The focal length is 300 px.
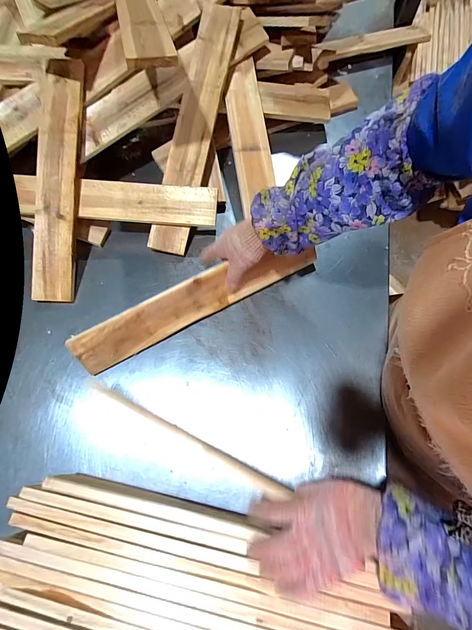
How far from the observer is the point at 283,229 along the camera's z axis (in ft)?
1.482

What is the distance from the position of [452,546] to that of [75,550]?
43.4 cm

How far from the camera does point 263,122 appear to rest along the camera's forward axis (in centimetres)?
65.7

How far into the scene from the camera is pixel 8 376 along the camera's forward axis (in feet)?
1.771

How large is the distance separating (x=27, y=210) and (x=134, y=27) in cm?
38.1

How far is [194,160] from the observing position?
2.036 feet

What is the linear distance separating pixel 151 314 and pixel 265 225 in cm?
25.1

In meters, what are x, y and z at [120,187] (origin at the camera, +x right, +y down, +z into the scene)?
(-0.236, -0.261, 0.606)

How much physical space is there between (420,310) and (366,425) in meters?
0.332

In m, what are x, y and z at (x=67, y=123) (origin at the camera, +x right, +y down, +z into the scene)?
(-0.330, -0.376, 0.584)

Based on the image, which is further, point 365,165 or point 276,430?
point 276,430

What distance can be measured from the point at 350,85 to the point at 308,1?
201mm

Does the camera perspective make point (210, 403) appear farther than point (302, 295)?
No

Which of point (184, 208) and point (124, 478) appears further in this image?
point (184, 208)

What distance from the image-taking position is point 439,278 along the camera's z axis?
0.743 feet

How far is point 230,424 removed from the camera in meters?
0.516

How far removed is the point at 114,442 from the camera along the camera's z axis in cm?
49.8

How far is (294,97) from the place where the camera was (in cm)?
68.4

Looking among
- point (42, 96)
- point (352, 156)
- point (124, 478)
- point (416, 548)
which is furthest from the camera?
point (42, 96)

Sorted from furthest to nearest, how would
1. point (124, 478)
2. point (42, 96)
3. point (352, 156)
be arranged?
1. point (42, 96)
2. point (124, 478)
3. point (352, 156)

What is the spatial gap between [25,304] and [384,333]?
70.2 cm

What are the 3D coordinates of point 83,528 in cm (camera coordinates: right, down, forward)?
(-20.0, 27.8, 38.9)

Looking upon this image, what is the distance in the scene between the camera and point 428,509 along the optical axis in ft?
1.069
